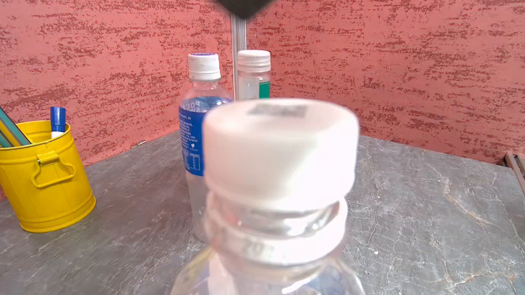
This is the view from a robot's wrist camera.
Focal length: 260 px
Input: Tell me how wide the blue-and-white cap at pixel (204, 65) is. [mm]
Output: 30 mm.
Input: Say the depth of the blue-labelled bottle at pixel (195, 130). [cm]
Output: 26.2 cm.
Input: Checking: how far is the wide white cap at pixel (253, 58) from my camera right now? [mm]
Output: 300 mm.
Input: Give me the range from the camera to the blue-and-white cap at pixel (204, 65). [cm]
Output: 25.0 cm.
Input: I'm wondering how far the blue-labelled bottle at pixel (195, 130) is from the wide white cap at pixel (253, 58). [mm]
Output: 110 mm.
